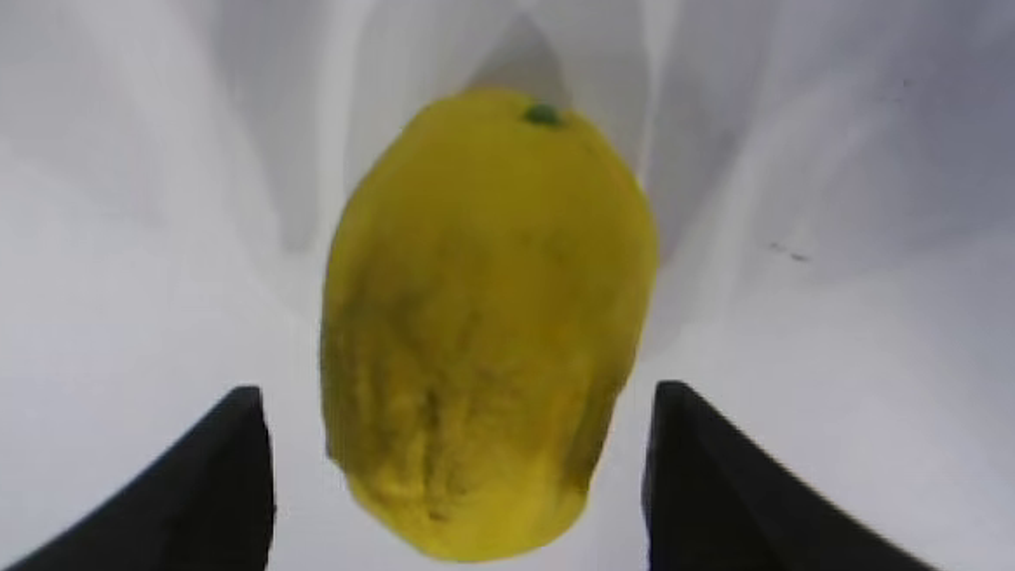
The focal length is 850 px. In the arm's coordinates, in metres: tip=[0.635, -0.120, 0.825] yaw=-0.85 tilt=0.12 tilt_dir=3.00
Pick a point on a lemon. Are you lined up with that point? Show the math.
Lemon: at (483, 322)
Spot straight below the gripper: (453, 443)
Gap right in the image ≈ 0.004 m
Gap up in the image ≈ 0.027 m
Image right, in the arm's axes = (cos(yaw), sin(yaw)) = (cos(-0.85), sin(-0.85)) = (0.660, -0.751)
Image up, in the arm's axes = (-sin(yaw), cos(yaw)) = (0.751, 0.660)
Move = gap right × image right + gap up × image up = 0.004 × (0.660, -0.751) + 0.027 × (0.751, 0.660) = (0.023, 0.015) m
New position = tip + move = (0.635, -0.120) + (0.023, 0.015) = (0.658, -0.105) m
Distance to move = √(0.023² + 0.015²) = 0.027 m
Lined up (within 0.02 m)? 0.027 ≥ 0.02, so no
